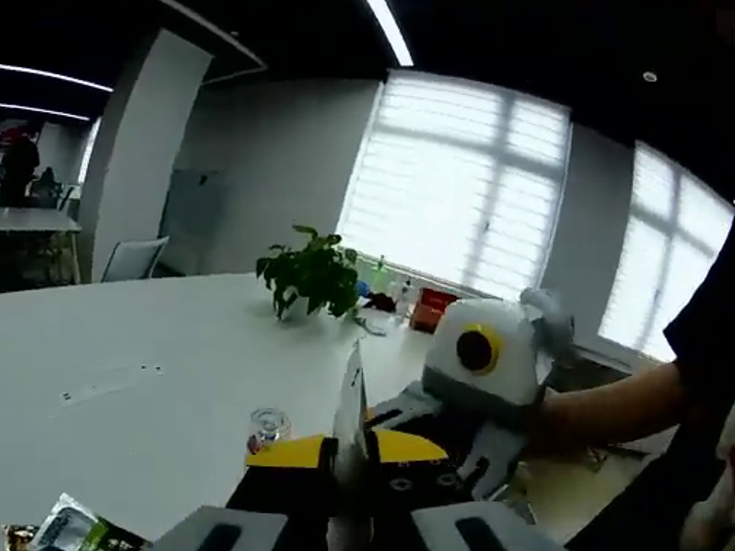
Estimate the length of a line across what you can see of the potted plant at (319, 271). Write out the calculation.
True span ≈ 36.5 cm
Edges: (257, 271), (355, 271)
Span in the image = 355 − 257 = 98 px
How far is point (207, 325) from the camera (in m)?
0.855
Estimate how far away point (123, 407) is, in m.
0.412
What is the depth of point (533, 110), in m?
1.977
